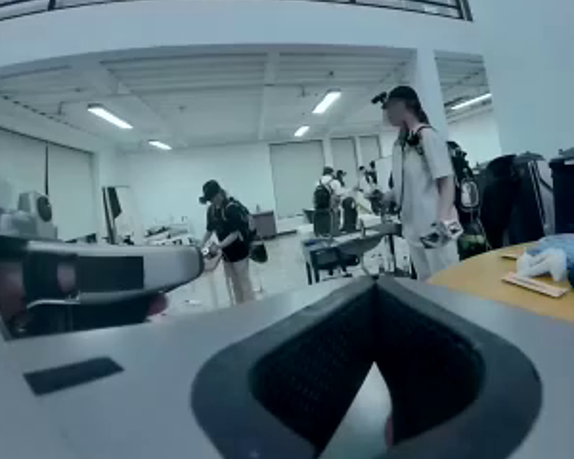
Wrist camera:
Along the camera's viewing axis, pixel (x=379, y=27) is 6.1 feet out.
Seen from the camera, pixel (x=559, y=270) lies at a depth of 1.8 feet.
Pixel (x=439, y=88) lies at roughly 6.5 feet from the camera.
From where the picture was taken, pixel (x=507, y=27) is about 5.0 feet away.
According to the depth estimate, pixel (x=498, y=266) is 2.5 feet from the camera.
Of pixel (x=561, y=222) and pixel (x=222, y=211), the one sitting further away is pixel (x=222, y=211).
